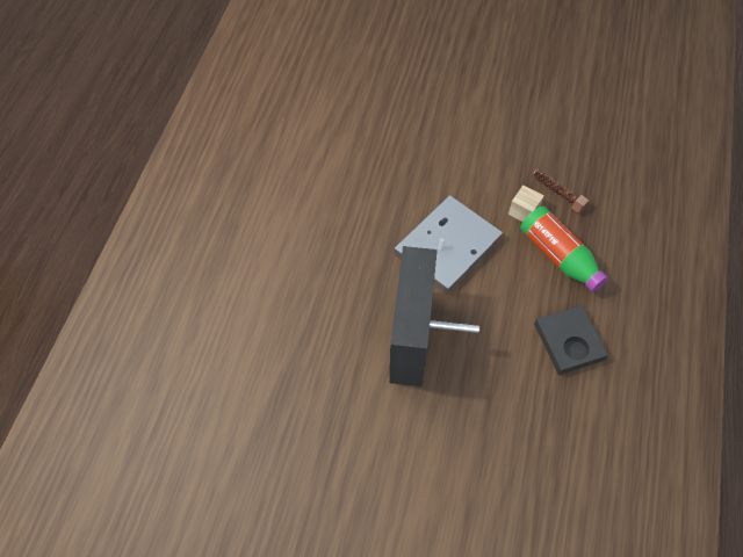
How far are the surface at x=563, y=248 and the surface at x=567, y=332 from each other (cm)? 12.1
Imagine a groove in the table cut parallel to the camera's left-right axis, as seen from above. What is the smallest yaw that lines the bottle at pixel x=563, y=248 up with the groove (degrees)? 54
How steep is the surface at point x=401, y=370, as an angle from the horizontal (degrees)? 90
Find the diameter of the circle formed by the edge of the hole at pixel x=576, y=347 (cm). 3.5
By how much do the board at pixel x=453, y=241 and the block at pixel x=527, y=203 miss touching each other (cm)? 4.4
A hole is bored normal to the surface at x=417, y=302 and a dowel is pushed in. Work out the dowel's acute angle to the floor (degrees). 90
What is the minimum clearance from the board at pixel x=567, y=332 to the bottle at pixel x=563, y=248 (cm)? 2.6
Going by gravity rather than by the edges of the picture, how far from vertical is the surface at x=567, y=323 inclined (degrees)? 90
